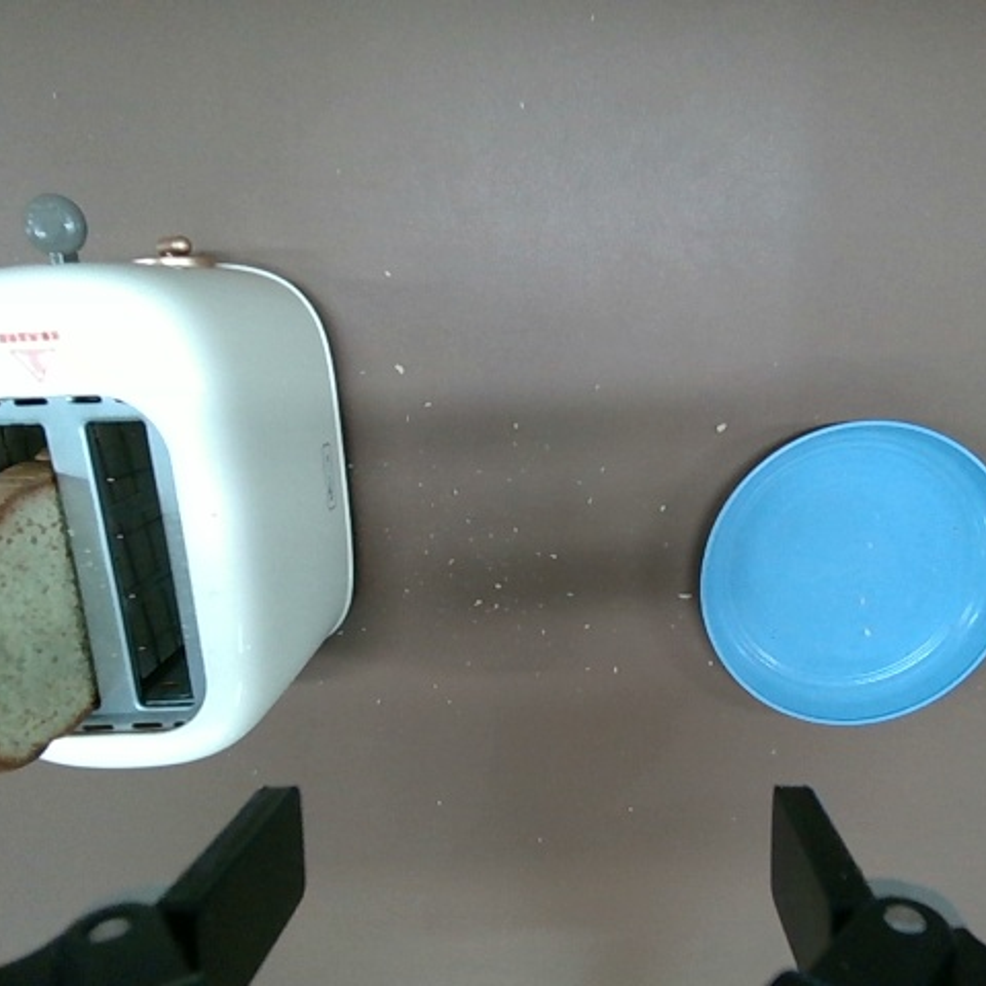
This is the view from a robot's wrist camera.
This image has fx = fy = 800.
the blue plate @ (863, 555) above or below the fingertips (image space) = above
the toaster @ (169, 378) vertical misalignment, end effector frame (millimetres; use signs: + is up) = 98
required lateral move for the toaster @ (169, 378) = left
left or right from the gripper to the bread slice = left
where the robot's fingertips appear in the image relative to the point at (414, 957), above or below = above
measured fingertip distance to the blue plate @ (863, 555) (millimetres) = 386
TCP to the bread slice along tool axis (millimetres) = 134
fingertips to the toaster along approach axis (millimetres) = 159
